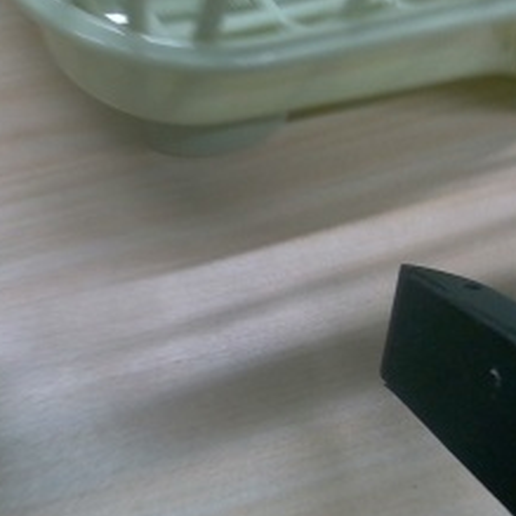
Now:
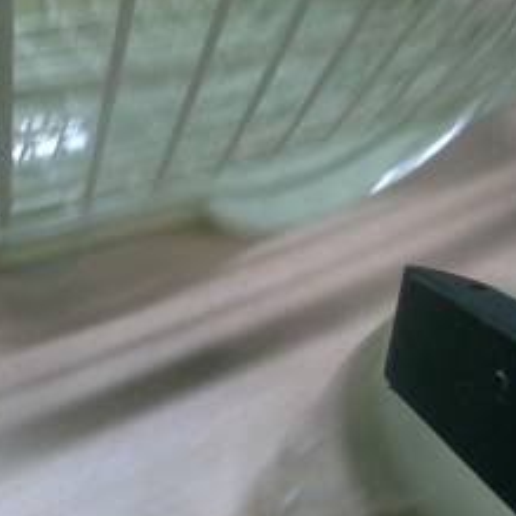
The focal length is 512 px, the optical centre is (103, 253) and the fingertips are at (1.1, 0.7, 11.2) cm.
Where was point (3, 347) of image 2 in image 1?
[155, 259]
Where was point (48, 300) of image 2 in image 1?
[226, 187]
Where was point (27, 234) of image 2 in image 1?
[246, 54]
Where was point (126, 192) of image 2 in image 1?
out of view
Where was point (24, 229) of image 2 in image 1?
[244, 46]
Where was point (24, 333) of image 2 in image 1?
[187, 240]
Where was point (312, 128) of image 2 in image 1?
out of view
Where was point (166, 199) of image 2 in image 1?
[497, 5]
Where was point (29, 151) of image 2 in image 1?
out of view
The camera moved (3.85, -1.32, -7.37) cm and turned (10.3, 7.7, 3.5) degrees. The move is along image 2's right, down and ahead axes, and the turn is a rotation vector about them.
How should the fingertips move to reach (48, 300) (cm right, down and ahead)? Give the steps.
Same point in image 1: (226, 187)
Lens distortion: small
With the camera's turn undone = (226, 187) rotated by (-10.3, -7.7, -3.5) degrees = (153, 275)
Parallax in x = 153 - 48 = 105 px
Pixels from centre = 153 - 103 = 50 px
Depth = (focal length * move right - pixels from centre * move ahead) / parallax = (512 * 3.85 - 50 * (-7.37)) / 105 = (1971.2 - (-368.5)) / 105 = 2339.7 / 105 = 22.3 cm
Right of the camera = (x - centre x) * depth / focal length = (48 - 103) * 22.3 / 512 = -2.4 cm
Down from the camera = (y - centre y) * depth / focal length = (300 - 253) * 22.3 / 512 = 2.0 cm
From the fingertips = (right, down, depth) - fingertips = (-2.4, 2.0, 22.3) - (1.1, 0.7, 11.2) = (-3.5, 1.3, 11.1) cm
Between the fingers? no
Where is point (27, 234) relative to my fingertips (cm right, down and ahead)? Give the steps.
Same point in image 1: (246, 54)
Lens distortion: small
With the camera's turn undone = (246, 54) rotated by (-10.3, -7.7, -3.5) degrees = (160, 152)
Parallax in x = 160 - 27 = 133 px
Pixels from centre = 160 - 103 = 57 px
Depth = (focal length * move right - pixels from centre * move ahead) / parallax = (512 * 3.85 - 57 * (-7.37)) / 133 = (1971.2 - (-420.09)) / 133 = 2391.29 / 133 = 18.0 cm
Right of the camera = (x - centre x) * depth / focal length = (27 - 103) * 18.0 / 512 = -2.7 cm
Down from the camera = (y - centre y) * depth / focal length = (234 - 253) * 18.0 / 512 = -0.7 cm
From the fingertips = (right, down, depth) - fingertips = (-2.7, -0.7, 18.0) - (1.1, 0.7, 11.2) = (-3.8, -1.4, 6.8) cm
Between the fingers? no
